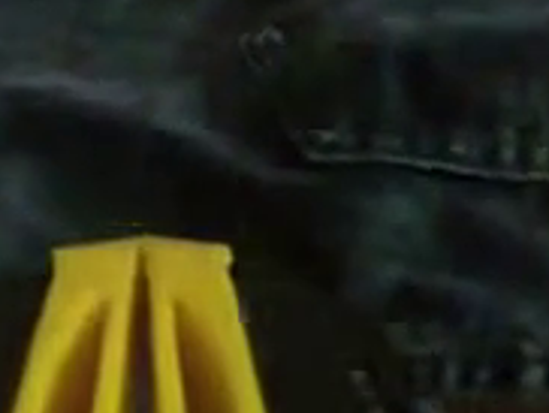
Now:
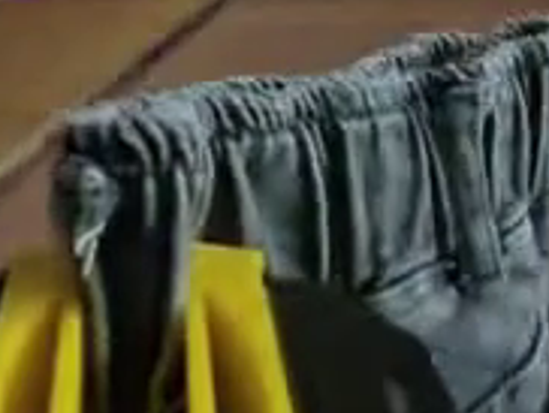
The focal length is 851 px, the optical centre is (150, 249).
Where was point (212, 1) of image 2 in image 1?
out of view
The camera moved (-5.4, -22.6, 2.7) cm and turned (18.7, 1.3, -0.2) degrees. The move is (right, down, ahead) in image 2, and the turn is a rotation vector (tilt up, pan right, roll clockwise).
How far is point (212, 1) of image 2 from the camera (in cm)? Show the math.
Match in image 1: out of view, so can't triangulate
Depth ≈ 192.5 cm
